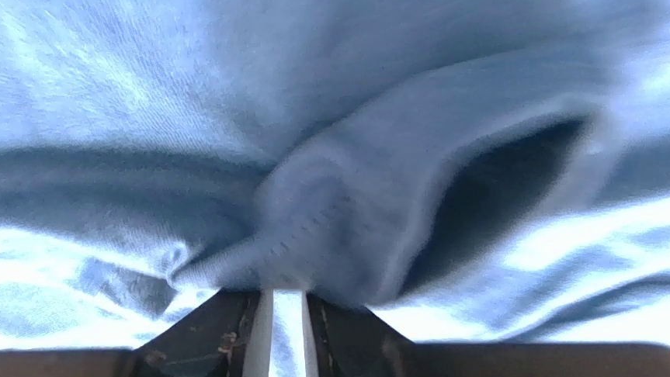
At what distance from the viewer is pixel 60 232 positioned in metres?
0.104

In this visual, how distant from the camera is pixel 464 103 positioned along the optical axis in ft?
0.308

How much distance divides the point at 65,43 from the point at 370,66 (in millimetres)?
55

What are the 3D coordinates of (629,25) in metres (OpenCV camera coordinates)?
(0.051, -0.028, 0.092)

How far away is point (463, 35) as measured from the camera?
0.092 meters

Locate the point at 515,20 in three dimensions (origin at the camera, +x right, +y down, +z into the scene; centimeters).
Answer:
(3.1, -2.9, 9.1)

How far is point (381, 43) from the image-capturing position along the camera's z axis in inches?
3.59

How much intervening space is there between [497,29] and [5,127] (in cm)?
9.7

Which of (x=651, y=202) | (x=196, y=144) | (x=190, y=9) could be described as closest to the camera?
(x=190, y=9)

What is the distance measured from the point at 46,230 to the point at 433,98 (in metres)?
0.085

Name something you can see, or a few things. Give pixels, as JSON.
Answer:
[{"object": "teal t-shirt", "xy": [356, 202]}]

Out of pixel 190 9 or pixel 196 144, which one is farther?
pixel 196 144

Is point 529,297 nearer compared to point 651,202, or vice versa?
point 651,202

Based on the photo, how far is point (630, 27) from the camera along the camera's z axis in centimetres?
9.3

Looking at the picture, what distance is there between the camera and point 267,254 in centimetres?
10.7

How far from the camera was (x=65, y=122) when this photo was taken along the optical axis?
97 mm

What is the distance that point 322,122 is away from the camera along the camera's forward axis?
0.340 feet

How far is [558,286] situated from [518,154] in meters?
0.061
